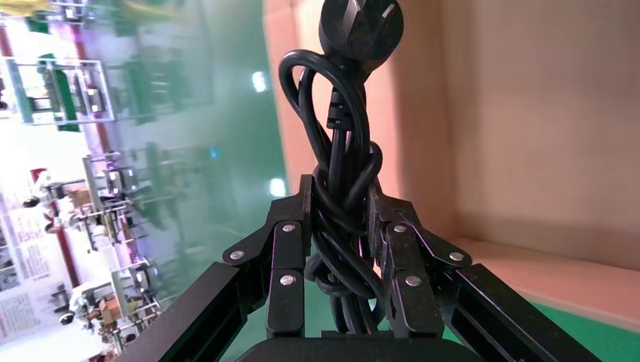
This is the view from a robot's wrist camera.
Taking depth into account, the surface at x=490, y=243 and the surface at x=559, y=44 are 5.5 in apart.
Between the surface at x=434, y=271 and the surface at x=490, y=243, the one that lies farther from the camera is the surface at x=490, y=243.
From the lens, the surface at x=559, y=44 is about 7.4 in away.
